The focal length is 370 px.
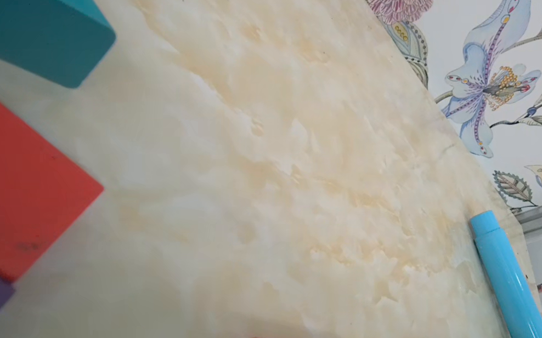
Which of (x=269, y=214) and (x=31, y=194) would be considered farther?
(x=269, y=214)

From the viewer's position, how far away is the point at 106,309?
0.111m

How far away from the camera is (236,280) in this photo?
142mm

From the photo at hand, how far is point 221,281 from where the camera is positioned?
0.137 metres

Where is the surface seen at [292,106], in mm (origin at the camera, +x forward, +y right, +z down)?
(212, 14, -32)

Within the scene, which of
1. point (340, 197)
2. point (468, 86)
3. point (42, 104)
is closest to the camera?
point (42, 104)

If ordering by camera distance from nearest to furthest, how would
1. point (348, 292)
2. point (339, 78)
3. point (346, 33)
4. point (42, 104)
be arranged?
point (42, 104) < point (348, 292) < point (339, 78) < point (346, 33)

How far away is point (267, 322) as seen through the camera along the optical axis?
0.469ft

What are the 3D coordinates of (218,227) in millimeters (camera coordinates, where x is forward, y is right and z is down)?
(146, -18, 21)

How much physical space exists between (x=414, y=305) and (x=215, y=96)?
0.547ft

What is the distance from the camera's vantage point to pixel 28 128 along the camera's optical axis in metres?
0.105

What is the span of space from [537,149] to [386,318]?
46.8 centimetres

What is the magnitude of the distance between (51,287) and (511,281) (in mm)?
362

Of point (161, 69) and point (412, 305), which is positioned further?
point (412, 305)

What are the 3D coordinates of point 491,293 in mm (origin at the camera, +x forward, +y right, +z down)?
(330, 224, 118)

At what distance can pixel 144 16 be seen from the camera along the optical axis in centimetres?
16.5

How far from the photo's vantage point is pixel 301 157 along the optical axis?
7.83 inches

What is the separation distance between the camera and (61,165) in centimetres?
10.5

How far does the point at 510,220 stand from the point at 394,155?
0.360m

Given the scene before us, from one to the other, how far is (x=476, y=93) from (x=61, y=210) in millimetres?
495

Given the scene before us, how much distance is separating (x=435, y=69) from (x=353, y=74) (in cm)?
22.9

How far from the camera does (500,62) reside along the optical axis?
1.392 feet

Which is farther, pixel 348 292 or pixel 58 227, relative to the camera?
pixel 348 292
